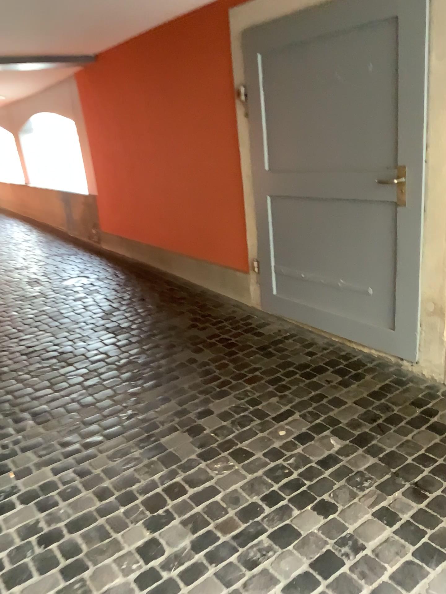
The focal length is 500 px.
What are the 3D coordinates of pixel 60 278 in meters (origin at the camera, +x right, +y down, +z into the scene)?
(-1.61, -0.17, 4.91)

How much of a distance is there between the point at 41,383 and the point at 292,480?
1645 mm

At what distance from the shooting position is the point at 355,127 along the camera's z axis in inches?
102

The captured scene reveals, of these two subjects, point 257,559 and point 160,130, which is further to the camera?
point 160,130

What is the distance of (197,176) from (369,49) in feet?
6.04

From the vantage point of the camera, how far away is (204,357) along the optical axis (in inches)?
121

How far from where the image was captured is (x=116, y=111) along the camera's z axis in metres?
4.90

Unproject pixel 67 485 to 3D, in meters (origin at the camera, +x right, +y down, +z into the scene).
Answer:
(-0.65, 0.79, 2.07)

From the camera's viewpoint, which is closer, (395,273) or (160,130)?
(395,273)

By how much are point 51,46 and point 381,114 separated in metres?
3.05

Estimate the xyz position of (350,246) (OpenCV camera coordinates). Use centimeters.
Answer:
(73, -28, 284)

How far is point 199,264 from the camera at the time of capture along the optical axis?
14.1 feet

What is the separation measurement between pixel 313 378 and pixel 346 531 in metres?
1.07

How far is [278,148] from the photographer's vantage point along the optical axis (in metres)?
3.11

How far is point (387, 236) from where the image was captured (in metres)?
2.62

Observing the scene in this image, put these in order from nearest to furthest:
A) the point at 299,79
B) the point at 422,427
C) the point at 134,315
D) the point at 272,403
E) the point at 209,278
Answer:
the point at 422,427
the point at 272,403
the point at 299,79
the point at 134,315
the point at 209,278

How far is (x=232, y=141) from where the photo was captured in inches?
139

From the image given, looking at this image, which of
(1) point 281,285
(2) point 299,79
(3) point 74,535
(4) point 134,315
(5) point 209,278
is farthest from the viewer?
(5) point 209,278

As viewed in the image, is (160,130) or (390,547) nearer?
(390,547)

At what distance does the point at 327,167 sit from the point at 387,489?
1.74 meters

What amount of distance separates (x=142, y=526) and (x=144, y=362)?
52.7 inches

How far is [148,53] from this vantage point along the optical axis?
161 inches

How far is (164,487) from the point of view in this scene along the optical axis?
201cm
